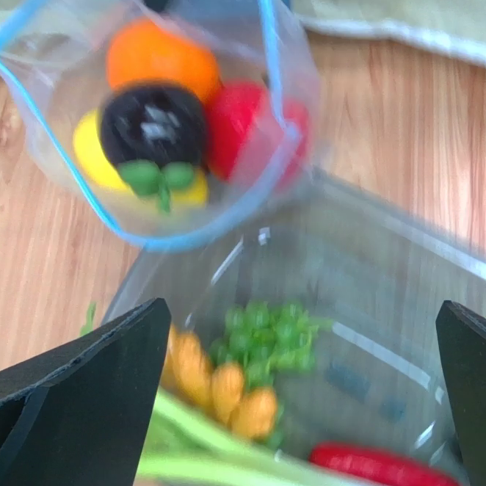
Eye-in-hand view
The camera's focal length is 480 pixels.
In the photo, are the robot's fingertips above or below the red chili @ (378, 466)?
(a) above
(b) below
(a)

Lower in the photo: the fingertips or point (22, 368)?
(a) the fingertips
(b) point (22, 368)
(b)

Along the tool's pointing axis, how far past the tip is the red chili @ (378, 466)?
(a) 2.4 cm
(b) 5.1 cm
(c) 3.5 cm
(a)

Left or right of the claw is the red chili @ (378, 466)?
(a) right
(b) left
(a)

